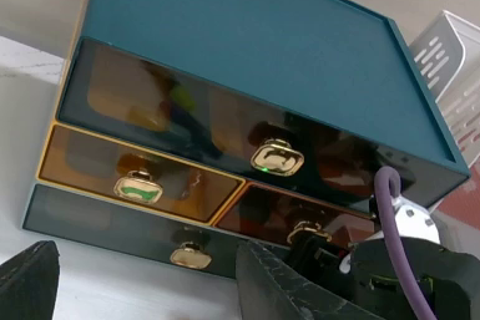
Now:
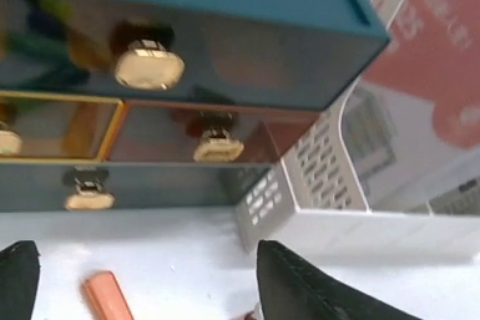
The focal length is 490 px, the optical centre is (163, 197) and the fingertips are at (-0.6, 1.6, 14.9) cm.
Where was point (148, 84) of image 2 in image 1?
[273, 171]
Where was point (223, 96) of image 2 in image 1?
[322, 194]
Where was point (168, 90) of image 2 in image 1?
[286, 179]
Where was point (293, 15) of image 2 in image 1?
[392, 142]
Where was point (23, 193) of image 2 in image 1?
[138, 239]
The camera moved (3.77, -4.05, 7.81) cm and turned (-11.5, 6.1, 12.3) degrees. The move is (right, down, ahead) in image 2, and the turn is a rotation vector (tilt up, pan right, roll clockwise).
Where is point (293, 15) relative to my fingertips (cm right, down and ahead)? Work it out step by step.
In image 1: (392, 142)
Lens distortion: small, but the parallax is too slight for a reliable depth
Estimated depth: about 29.4 cm
Right of the camera = (x - centre x) * depth / focal length = (293 - 163) * 29.4 / 490 = 7.8 cm
Down from the camera = (y - centre y) * depth / focal length = (15 - 197) * 29.4 / 490 = -10.9 cm
From the fingertips = (right, down, depth) - fingertips = (7.8, -10.9, 29.4) - (-0.6, 1.6, 14.9) = (8.4, -12.5, 14.5) cm
Is that point where the fingertips would close? no
